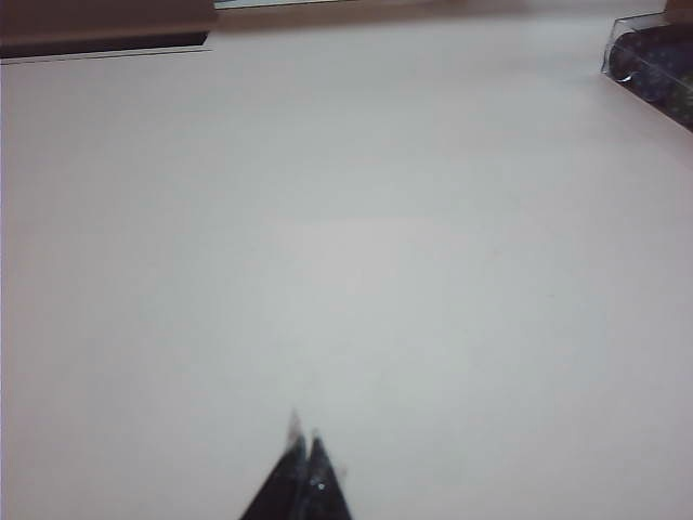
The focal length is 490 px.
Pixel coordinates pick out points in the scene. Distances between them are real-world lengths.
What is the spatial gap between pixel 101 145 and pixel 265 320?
0.843 ft

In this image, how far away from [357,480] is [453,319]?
9.6cm

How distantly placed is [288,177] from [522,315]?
0.637 ft

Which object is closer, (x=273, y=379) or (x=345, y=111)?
(x=273, y=379)

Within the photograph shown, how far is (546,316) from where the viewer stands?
0.832ft

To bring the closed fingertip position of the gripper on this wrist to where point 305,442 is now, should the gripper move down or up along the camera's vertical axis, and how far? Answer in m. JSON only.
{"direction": "down", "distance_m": 0.041}

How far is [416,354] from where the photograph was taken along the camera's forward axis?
24.0cm

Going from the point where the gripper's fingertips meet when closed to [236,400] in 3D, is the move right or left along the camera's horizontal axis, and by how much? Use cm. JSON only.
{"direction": "left", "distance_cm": 4.4}

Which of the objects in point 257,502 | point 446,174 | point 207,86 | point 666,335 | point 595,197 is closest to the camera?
point 257,502

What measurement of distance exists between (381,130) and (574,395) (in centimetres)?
26.1

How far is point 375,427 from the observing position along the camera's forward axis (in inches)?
8.40

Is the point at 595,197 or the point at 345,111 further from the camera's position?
the point at 345,111

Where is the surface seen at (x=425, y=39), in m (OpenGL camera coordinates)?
(0.081, 0.245, -0.553)

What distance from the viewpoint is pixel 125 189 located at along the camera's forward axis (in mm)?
362

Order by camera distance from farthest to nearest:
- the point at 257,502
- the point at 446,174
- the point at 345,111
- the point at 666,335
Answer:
1. the point at 345,111
2. the point at 446,174
3. the point at 666,335
4. the point at 257,502

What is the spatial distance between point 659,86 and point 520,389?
0.313m

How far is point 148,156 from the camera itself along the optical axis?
39.5cm

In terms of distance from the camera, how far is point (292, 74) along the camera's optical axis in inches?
19.81

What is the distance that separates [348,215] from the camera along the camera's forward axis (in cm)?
32.5

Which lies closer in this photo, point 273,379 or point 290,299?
point 273,379

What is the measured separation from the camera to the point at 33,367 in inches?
9.70

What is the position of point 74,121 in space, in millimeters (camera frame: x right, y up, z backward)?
(-253, 124, -450)

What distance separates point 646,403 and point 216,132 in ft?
1.181

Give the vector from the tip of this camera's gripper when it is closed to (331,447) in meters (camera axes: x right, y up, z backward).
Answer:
(0.000, -0.043, -0.112)

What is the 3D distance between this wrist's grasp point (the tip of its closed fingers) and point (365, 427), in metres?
0.124

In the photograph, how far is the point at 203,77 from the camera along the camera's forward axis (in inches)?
20.05

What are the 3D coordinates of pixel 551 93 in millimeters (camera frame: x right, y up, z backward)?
(176, 145, -437)
